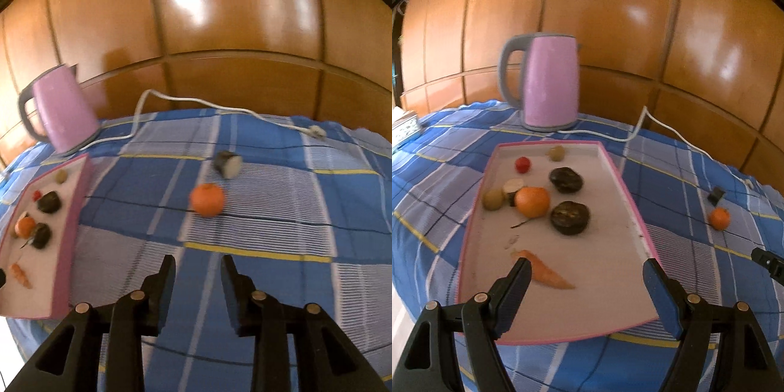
How far into the scene is the plug at column 316, row 132, counting from the camera? (Unit: cm)
Answer: 30.5 centimeters
Relative to the camera, is the spot at pixel column 53, row 303 farther off than the spot at pixel column 349, row 226? (yes/no)
Answer: No
How much further from the camera does the spot at pixel column 261, row 154 appear to be than the spot at pixel column 219, row 327? (Unit: cm)
Answer: 16.7 centimeters
i need the depth for the spot at pixel column 53, row 226
(Unit: cm)
Answer: 22.8 centimeters
Could you check which is nearer to the camera, the spot at pixel column 221, row 142 or the spot at pixel column 54, row 196?
Answer: The spot at pixel column 54, row 196
Give me the direct distance from the spot at pixel column 53, row 226 to the plug at column 316, row 132. (Unit: cm)
Answer: 50.8 centimeters
Between the spot at pixel column 261, row 154 and the spot at pixel column 221, row 142, how far is it? (Unit: cm)
Answer: 7.8 centimeters
Distance of the spot at pixel column 349, row 226 relative to the spot at pixel column 54, row 196? (Unit: cm)
Answer: 44.6 centimeters
